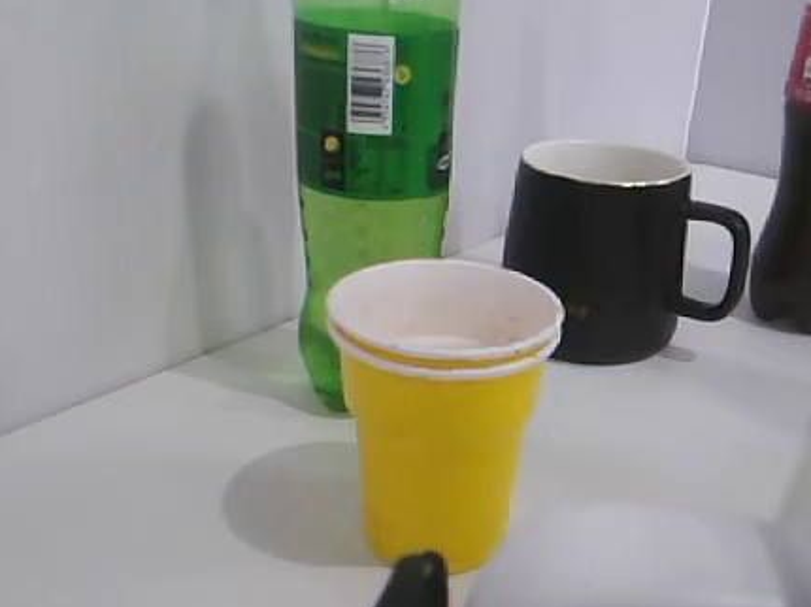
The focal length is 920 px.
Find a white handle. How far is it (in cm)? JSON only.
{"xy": [593, 575], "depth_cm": 7.9}
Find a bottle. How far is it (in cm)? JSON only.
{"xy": [376, 16], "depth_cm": 31.4}
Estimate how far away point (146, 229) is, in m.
0.378
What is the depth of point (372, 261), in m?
0.349
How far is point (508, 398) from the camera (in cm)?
26.6
